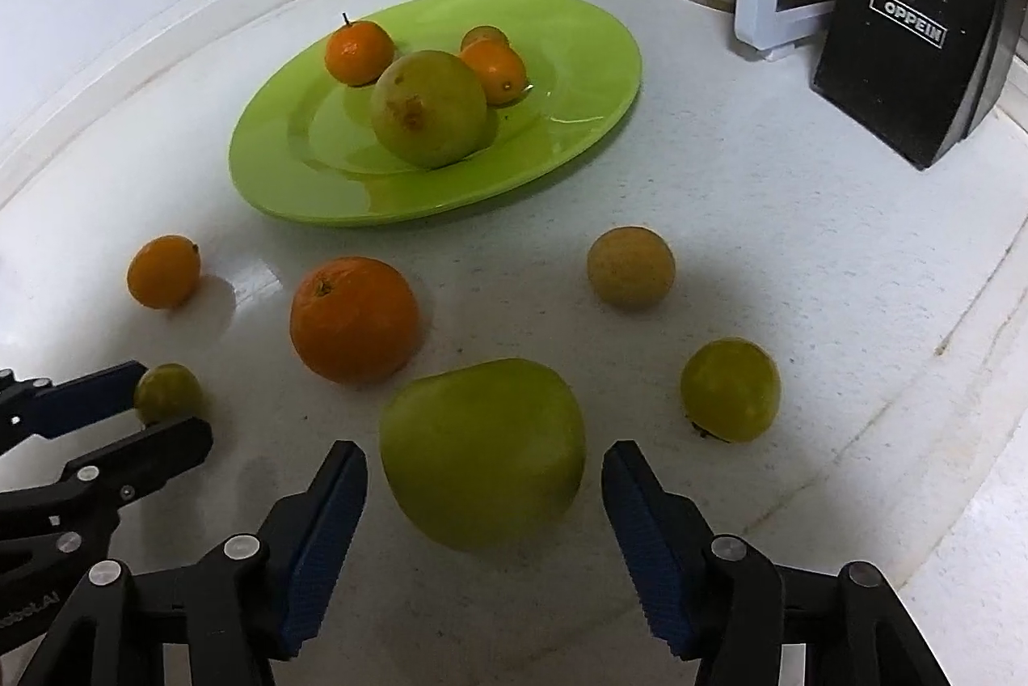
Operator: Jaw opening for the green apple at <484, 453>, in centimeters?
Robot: Roughly 4.6 centimeters.
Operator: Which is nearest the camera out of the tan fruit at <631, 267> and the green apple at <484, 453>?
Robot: The green apple is nearer the lens.
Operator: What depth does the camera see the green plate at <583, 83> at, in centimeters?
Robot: It's 21.3 centimeters away.
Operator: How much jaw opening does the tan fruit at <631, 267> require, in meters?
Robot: I'd estimate 0.028 meters.
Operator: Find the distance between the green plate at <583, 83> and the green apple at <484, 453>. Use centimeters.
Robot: approx 18.5 centimeters
